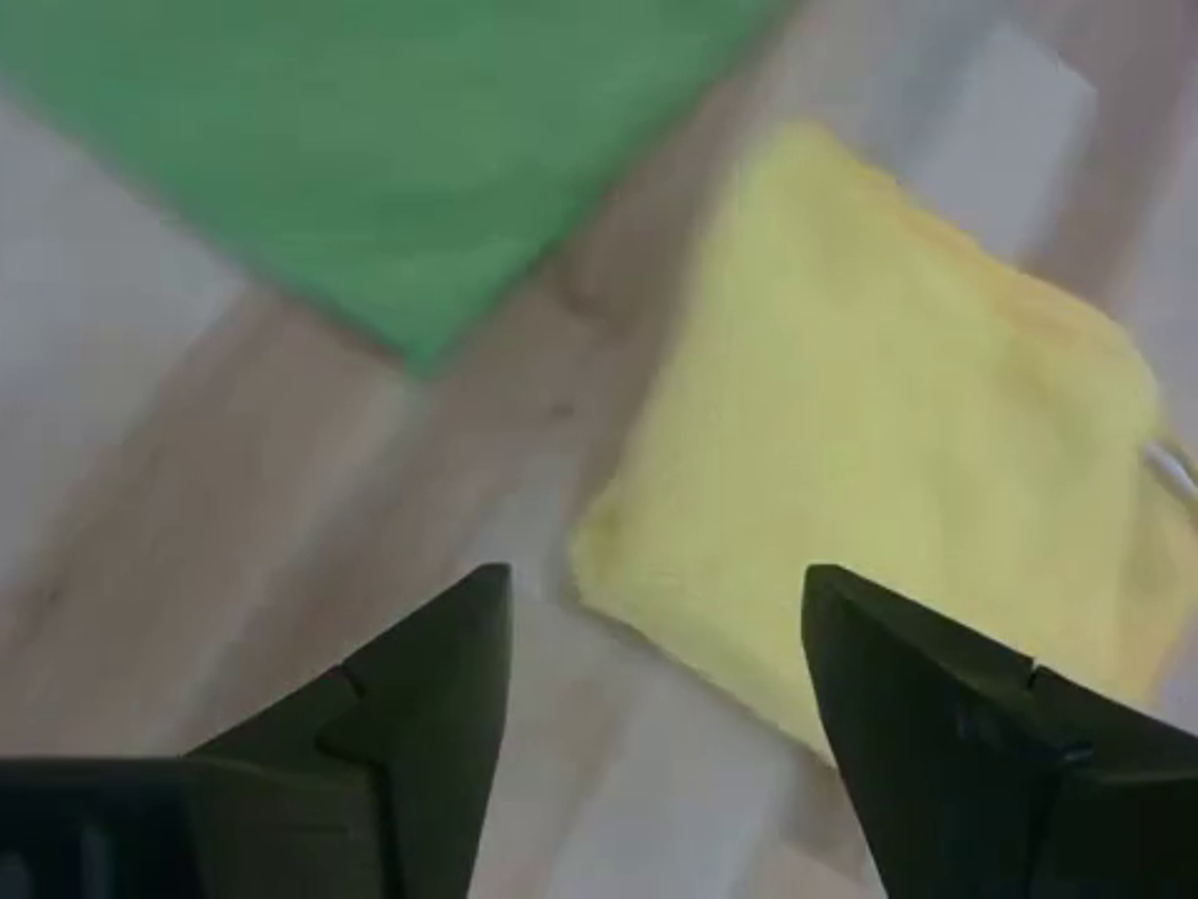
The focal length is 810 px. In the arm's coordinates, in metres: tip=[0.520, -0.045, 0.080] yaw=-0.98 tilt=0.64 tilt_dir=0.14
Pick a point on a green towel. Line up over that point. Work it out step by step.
Green towel: pixel (383, 138)
Spot straight below the gripper: (514, 605)
Error right in the image ≈ -0.037 m
Error up in the image ≈ 0.112 m
Image right, in the arm's axes = (cos(yaw), sin(yaw)) = (cos(-0.98), sin(-0.98)) = (0.557, -0.830)
Image up, in the arm's axes = (-sin(yaw), cos(yaw)) = (0.830, 0.557)
Move = error right × image right + error up × image up = -0.037 × (0.557, -0.830) + 0.112 × (0.830, 0.557) = (0.072, 0.093) m
New position = tip + move = (0.520, -0.045) + (0.072, 0.093) = (0.592, 0.048) m
Distance to move = √(0.072² + 0.093²) = 0.118 m
Lined up before the move (within 0.02 m)? 0.118 ≥ 0.02, so no
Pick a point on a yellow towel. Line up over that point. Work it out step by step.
Yellow towel: pixel (904, 425)
Spot straight below the gripper: (514, 605)
Error right in the image ≈ 0.107 m
Error up in the image ≈ 0.050 m
Image right, in the arm's axes = (cos(yaw), sin(yaw)) = (cos(-0.98), sin(-0.98)) = (0.557, -0.830)
Image up, in the arm's axes = (-sin(yaw), cos(yaw)) = (0.830, 0.557)
Move = error right × image right + error up × image up = 0.107 × (0.557, -0.830) + 0.050 × (0.830, 0.557) = (0.101, -0.061) m
New position = tip + move = (0.520, -0.045) + (0.101, -0.061) = (0.621, -0.106) m
Distance to move = √(0.101² + (-0.061)²) = 0.118 m
Lined up before the move (within 0.02 m)? 0.118 ≥ 0.02, so no
